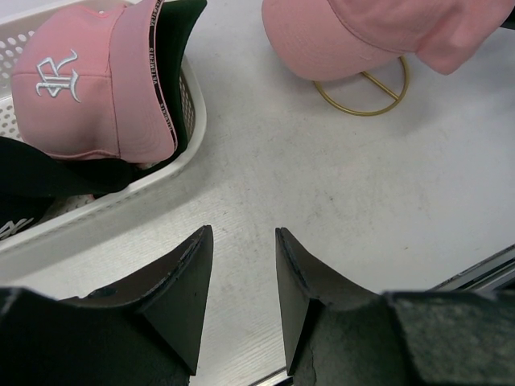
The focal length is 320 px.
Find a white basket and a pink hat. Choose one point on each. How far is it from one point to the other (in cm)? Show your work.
White basket: pixel (18, 27), depth ≈ 35.0 cm
Pink hat: pixel (326, 39), depth ≈ 33.5 cm
Difference in the image plane ≈ 34.0 cm
Depth difference = 35.0 - 33.5 = 1.5 cm
Straight-line distance = √(difference in the image plane² + depth difference²) = √(34.0² + 1.5²) = 34.0 cm
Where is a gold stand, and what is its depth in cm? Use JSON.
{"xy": [397, 98], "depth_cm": 44.8}
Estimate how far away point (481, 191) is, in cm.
42.7
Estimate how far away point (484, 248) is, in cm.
40.8
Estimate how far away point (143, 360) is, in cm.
6.6
